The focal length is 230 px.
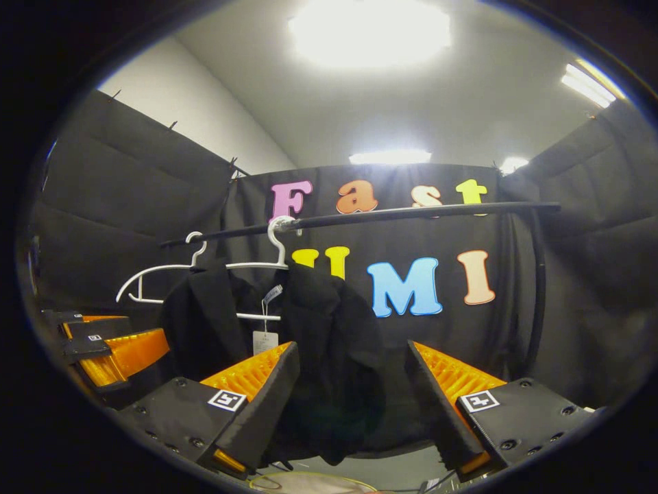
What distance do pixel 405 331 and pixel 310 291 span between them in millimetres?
744

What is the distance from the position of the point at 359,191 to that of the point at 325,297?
3.069ft

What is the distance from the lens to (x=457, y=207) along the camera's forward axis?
0.938ft

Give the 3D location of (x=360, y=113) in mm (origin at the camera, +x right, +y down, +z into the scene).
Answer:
(261, -1497, 1779)

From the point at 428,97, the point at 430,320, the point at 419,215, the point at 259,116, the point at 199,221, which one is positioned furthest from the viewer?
the point at 259,116

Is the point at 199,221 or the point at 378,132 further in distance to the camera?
the point at 378,132

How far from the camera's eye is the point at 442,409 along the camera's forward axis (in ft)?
0.191

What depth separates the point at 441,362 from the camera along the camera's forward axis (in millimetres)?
101

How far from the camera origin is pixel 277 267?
1.177 ft

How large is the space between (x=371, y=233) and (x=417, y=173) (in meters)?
0.520

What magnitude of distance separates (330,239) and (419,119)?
6.026ft

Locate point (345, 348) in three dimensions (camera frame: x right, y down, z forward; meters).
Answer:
(0.025, 0.208, 0.360)

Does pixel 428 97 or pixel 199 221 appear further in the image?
pixel 428 97

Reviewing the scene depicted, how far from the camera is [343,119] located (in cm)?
187.1

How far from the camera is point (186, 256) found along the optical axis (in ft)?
3.524

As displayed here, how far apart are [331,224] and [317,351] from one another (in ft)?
0.780

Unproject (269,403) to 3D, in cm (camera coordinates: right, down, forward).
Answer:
(-3.2, 8.5, 7.8)

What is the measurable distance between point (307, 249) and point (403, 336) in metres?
0.680

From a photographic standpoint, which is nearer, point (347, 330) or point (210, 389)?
point (210, 389)

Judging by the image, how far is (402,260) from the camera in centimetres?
100.7

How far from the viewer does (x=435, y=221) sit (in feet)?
3.345

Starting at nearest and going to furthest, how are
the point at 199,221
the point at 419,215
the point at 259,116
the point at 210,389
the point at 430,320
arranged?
the point at 210,389
the point at 419,215
the point at 430,320
the point at 199,221
the point at 259,116

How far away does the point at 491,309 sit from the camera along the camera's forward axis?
793 millimetres
